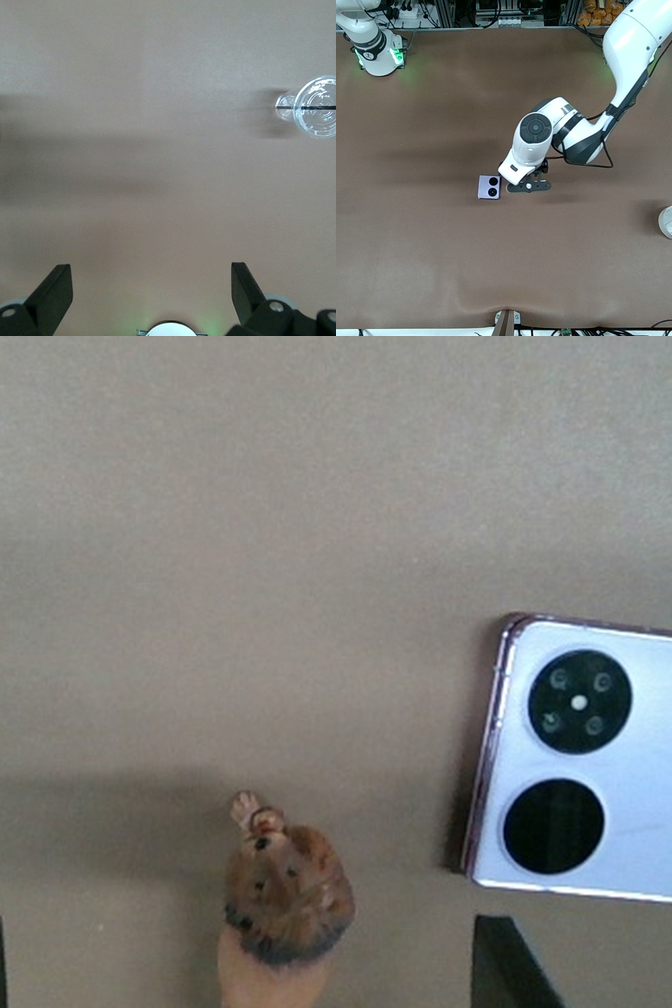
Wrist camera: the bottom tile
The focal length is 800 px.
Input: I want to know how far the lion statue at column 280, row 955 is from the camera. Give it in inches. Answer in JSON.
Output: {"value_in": 7.2}
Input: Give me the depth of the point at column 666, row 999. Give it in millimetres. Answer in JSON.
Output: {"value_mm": 283}
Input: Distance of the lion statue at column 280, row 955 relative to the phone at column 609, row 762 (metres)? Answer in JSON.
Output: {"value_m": 0.119}
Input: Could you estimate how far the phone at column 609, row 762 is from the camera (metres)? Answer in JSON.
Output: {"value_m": 0.244}
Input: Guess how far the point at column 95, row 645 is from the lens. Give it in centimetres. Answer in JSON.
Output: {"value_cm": 23.7}
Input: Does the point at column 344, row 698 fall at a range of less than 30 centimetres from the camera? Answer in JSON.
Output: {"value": true}
